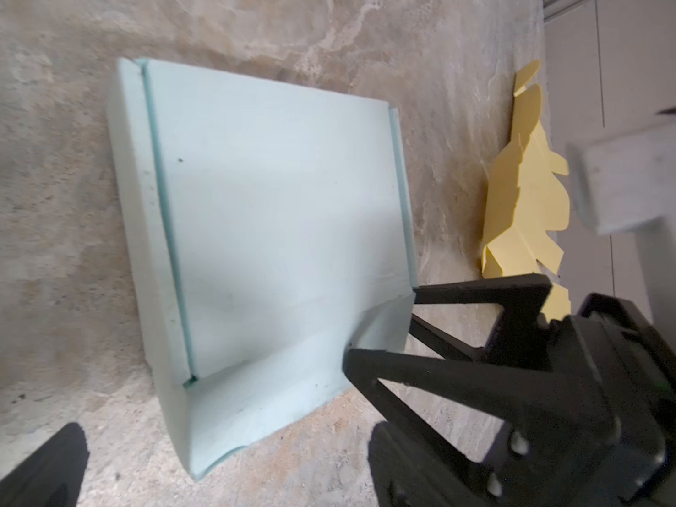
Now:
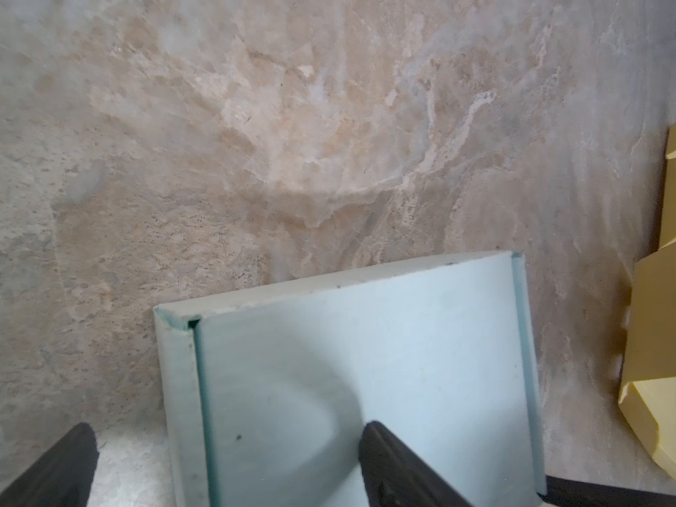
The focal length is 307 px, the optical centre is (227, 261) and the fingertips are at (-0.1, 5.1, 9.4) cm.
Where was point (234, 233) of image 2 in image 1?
[163, 48]
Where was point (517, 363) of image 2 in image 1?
[394, 185]
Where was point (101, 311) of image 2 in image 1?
[43, 80]
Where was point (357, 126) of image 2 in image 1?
out of view
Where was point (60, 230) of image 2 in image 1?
out of view
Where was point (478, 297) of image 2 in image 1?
[362, 128]
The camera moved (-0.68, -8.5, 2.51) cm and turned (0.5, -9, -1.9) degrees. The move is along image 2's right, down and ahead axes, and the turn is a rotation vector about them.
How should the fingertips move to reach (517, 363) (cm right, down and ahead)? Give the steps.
Match in image 1: (394, 185)
Lens distortion: small
Corrected for the turn = (394, 185) rotated by (-0.5, 9, 1.9) degrees = (465, 187)
Shift in y = 187 - 363 = -176 px
Pixels from centre = 187 - 261 = -74 px
Depth = (focal length * move down - pixels from centre * move ahead) / shift = (307 * (-8.5) - (-74) * 2.51) / (-176) = (-2609.5 - (-185.74)) / (-176) = -2423.76 / (-176) = 13.8 cm
Right of the camera: about 13.1 cm
Down from the camera: about 4.3 cm
Offset = (right, down, depth) - fingertips = (13.1, 4.3, 13.8) - (-0.1, 5.1, 9.4) = (13.2, -0.8, 4.4) cm
Between the fingers? no
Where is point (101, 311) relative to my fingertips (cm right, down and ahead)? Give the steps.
Match in image 1: (43, 80)
Lens distortion: small
Corrected for the turn = (43, 80) rotated by (-0.5, 9, 1.9) degrees = (109, 92)
Shift in y = 92 - 311 = -219 px
Pixels from centre = 92 - 261 = -169 px
Depth = (focal length * move down - pixels from centre * move ahead) / shift = (307 * (-8.5) - (-169) * 2.51) / (-219) = (-2609.5 - (-424.19)) / (-219) = -2185.31 / (-219) = 10.0 cm
Right of the camera = (x - centre x) * depth / focal length = (101 - 227) * 10.0 / 307 = -4.1 cm
Down from the camera = (y - centre y) * depth / focal length = (311 - 261) * 10.0 / 307 = 1.6 cm
Offset = (right, down, depth) - fingertips = (-4.1, 1.6, 10.0) - (-0.1, 5.1, 9.4) = (-4.0, -3.5, 0.6) cm
Between the fingers? no
